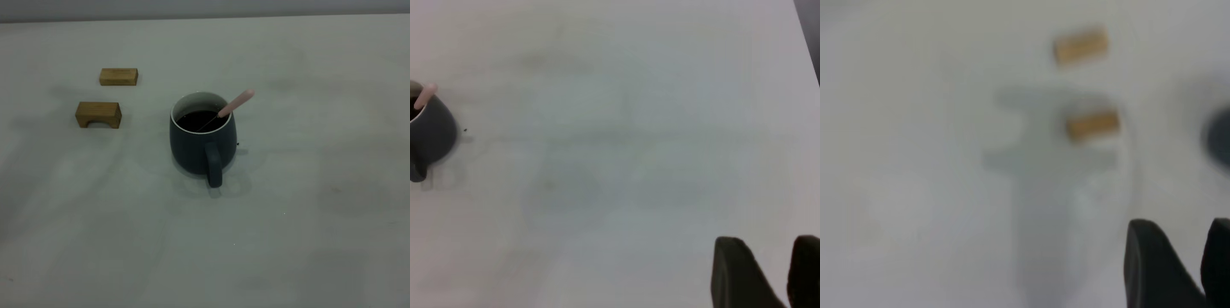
camera distance: the cup located at (434,134) less than the spot at pixel (802,282)? Write 1 for yes and 0 for no. -> 0
the depth at the spot at pixel (801,257)? Use a full sentence. -> The scene depth at the spot at pixel (801,257) is 12.3 cm.
Give me the depth of the spot at pixel (654,149). Use a full sentence. -> Along the camera's viewing axis, the spot at pixel (654,149) is 54.1 cm out.
Let me know the depth of the spot at pixel (444,183). Use a full sentence. -> The estimated depth of the spot at pixel (444,183) from the camera is 52.0 cm.
I'd like to know the distance between the cup located at (434,134) and the spot at pixel (801,257). Use a full sentence. -> The segment joining the cup located at (434,134) and the spot at pixel (801,257) has a length of 47.7 cm.
